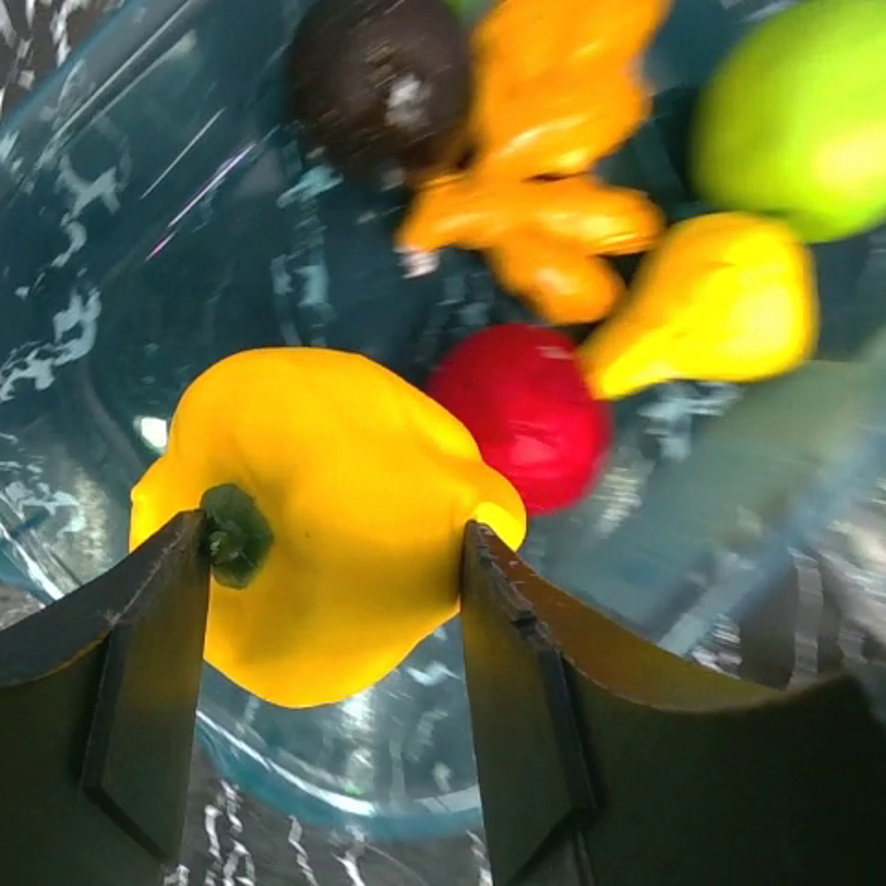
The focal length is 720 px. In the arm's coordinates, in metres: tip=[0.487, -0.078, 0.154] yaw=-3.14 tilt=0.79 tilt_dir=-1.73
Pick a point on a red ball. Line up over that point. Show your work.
Red ball: pixel (530, 418)
Spot straight below the gripper: (338, 543)
Gap right in the image ≈ 0.074 m
Gap up in the image ≈ 0.024 m
Image right, in the arm's axes = (cos(yaw), sin(yaw)) = (cos(-3.14), sin(-3.14)) = (-1.000, -0.002)
Image up, in the arm's axes = (-sin(yaw), cos(yaw)) = (0.002, -1.000)
Move = gap right * image right + gap up * image up = 0.074 * (-1.000, -0.002) + 0.024 * (0.002, -1.000) = (-0.074, -0.024) m
New position = tip + move = (0.487, -0.078) + (-0.074, -0.024) = (0.413, -0.102) m
Length of the move = sqrt((-0.074)^2 + (-0.024)^2) = 0.078 m
Lined up already (within 0.02 m)? 0.078 >= 0.02, so no
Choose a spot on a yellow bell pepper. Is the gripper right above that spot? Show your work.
Yellow bell pepper: pixel (327, 506)
Spot straight below the gripper: (338, 543)
Gap right in the image ≈ -0.004 m
Gap up in the image ≈ 0.009 m
Image right, in the arm's axes = (cos(yaw), sin(yaw)) = (cos(-3.14), sin(-3.14)) = (-1.000, -0.002)
Image up, in the arm's axes = (-sin(yaw), cos(yaw)) = (0.002, -1.000)
Move = gap right * image right + gap up * image up = -0.004 * (-1.000, -0.002) + 0.009 * (0.002, -1.000) = (0.004, -0.009) m
New position = tip + move = (0.487, -0.078) + (0.004, -0.009) = (0.491, -0.087) m
Length of the move = sqrt(0.004^2 + (-0.009)^2) = 0.010 m
Lined up (within 0.02 m)? 0.010 < 0.02, so yes
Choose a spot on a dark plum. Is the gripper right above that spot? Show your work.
Dark plum: pixel (384, 72)
Spot straight below the gripper: (338, 543)
Gap right in the image ≈ 0.024 m
Gap up in the image ≈ 0.129 m
Image right, in the arm's axes = (cos(yaw), sin(yaw)) = (cos(-3.14), sin(-3.14)) = (-1.000, -0.002)
Image up, in the arm's axes = (-sin(yaw), cos(yaw)) = (0.002, -1.000)
Move = gap right * image right + gap up * image up = 0.024 * (-1.000, -0.002) + 0.129 * (0.002, -1.000) = (-0.024, -0.129) m
New position = tip + move = (0.487, -0.078) + (-0.024, -0.129) = (0.463, -0.207) m
Length of the move = sqrt((-0.024)^2 + (-0.129)^2) = 0.131 m
Lined up (within 0.02 m)? 0.131 >= 0.02, so no
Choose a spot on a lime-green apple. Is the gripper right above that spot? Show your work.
Lime-green apple: pixel (826, 111)
Spot straight below the gripper: (338, 543)
Gap right in the image ≈ 0.166 m
Gap up in the image ≈ 0.123 m
Image right, in the arm's axes = (cos(yaw), sin(yaw)) = (cos(-3.14), sin(-3.14)) = (-1.000, -0.002)
Image up, in the arm's axes = (-sin(yaw), cos(yaw)) = (0.002, -1.000)
Move = gap right * image right + gap up * image up = 0.166 * (-1.000, -0.002) + 0.123 * (0.002, -1.000) = (-0.166, -0.123) m
New position = tip + move = (0.487, -0.078) + (-0.166, -0.123) = (0.321, -0.201) m
Length of the move = sqrt((-0.166)^2 + (-0.123)^2) = 0.207 m
Lined up (within 0.02 m)? 0.207 >= 0.02, so no
